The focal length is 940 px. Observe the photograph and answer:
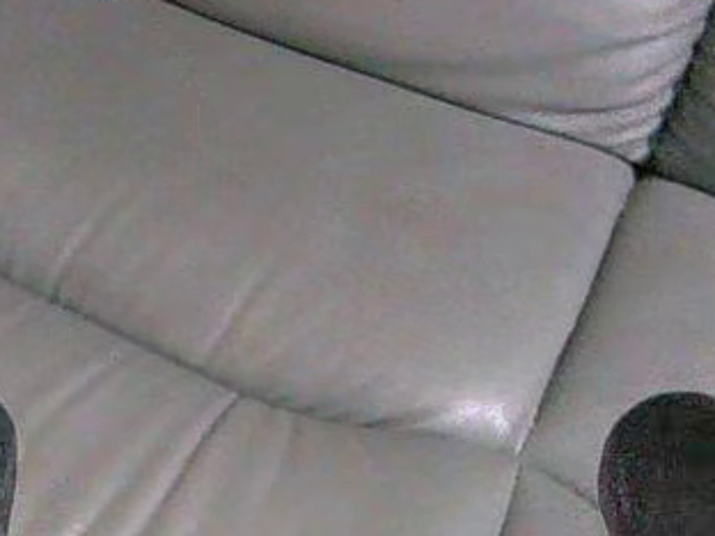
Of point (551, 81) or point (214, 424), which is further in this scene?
point (551, 81)

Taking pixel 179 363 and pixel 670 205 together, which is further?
pixel 670 205

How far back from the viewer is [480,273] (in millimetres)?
569

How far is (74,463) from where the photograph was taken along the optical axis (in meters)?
0.410

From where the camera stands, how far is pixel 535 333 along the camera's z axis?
546 millimetres

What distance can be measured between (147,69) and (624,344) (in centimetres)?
36.1

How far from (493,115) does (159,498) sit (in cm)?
40.7

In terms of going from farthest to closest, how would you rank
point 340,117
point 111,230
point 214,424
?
1. point 340,117
2. point 111,230
3. point 214,424

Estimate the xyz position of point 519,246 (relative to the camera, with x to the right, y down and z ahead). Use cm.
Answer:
(9.9, -1.2, 59.7)

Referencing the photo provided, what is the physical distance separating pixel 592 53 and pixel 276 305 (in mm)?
313

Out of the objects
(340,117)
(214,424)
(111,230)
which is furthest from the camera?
(340,117)

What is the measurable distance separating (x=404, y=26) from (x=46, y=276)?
1.036 feet

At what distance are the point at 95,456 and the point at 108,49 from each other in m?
0.347

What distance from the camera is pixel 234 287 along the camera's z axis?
1.714 feet

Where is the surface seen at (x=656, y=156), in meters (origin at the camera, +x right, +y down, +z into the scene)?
(0.215, -0.078, 0.718)

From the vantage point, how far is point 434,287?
1.808 ft

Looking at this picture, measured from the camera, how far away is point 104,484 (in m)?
0.406

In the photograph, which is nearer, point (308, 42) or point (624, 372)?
point (624, 372)

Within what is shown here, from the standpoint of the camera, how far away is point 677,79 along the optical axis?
0.705m

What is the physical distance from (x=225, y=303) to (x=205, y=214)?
0.222ft

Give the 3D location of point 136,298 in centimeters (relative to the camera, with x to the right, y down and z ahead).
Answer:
(-12.3, 1.7, 51.4)

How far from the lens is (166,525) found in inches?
15.62

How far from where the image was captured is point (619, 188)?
27.04 inches
